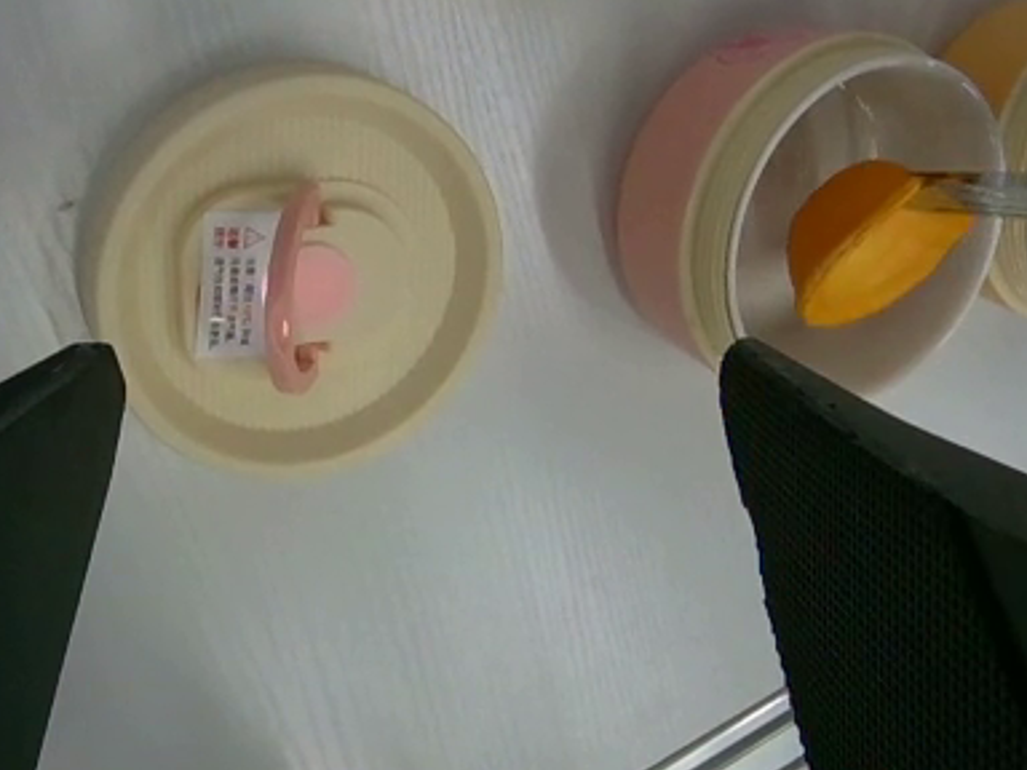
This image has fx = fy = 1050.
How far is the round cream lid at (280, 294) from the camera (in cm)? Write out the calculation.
True size ~ 11.1 cm
Edges: (201, 453), (384, 87)
Size in pixels = sqrt((384 - 201)**2 + (453 - 87)**2) = 409 px
Depth = focal length * true size / size in pixels = 1050 * 11.1 / 409 = 28.5 cm
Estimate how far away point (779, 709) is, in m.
0.44
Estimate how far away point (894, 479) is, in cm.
9.4
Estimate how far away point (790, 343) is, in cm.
34.9
